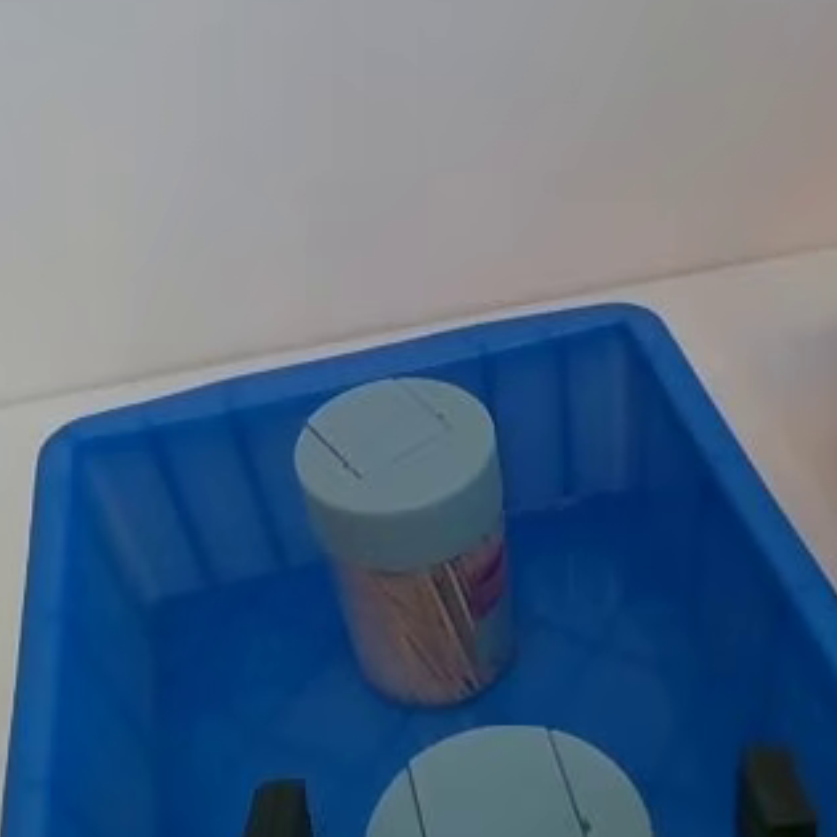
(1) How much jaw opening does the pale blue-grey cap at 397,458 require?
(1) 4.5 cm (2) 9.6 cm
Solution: 1
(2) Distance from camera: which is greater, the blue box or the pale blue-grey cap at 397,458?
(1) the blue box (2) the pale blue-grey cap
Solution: 1
